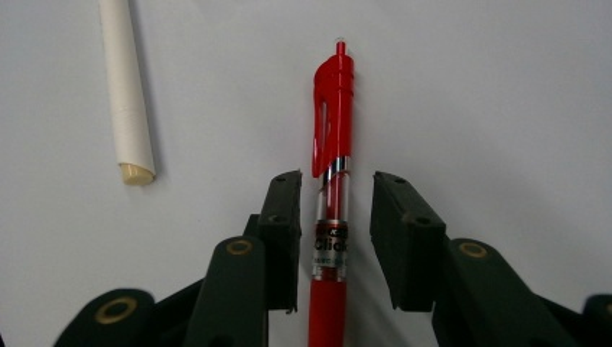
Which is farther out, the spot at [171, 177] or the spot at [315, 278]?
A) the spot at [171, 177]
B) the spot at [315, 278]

A)

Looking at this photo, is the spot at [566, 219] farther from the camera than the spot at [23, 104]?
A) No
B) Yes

A)

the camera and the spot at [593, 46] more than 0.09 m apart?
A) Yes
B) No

A)

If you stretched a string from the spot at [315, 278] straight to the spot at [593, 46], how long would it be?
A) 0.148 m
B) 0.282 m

A)

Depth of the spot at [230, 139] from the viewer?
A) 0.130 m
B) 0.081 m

A)

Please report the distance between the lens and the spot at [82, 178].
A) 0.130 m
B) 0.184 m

A)

